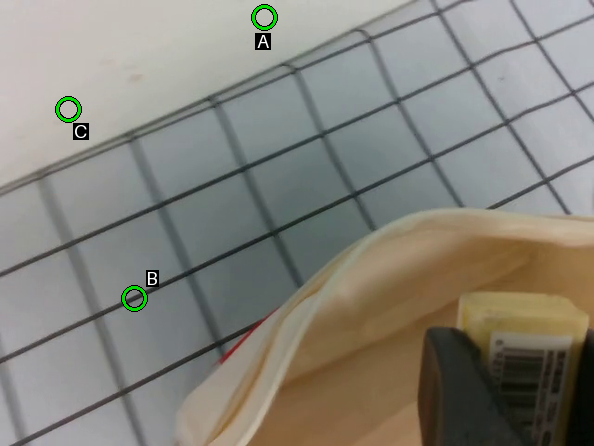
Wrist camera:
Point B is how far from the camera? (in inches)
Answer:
11.6 inches.
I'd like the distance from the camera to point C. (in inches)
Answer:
11.1 inches.
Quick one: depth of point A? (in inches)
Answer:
11.6 inches.
